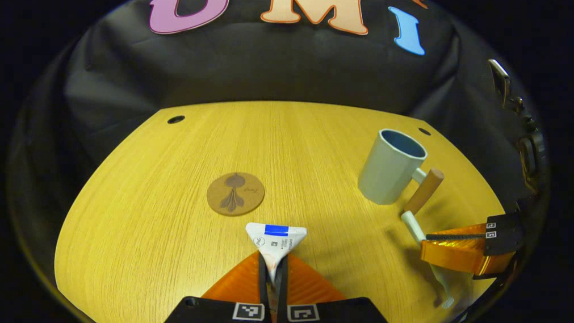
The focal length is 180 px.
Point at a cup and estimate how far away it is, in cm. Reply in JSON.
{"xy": [389, 166], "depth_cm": 20.1}
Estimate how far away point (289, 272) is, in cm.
10.9
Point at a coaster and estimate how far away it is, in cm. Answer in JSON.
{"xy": [235, 193], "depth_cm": 25.0}
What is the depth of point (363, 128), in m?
0.43
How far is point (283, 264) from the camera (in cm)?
11.8
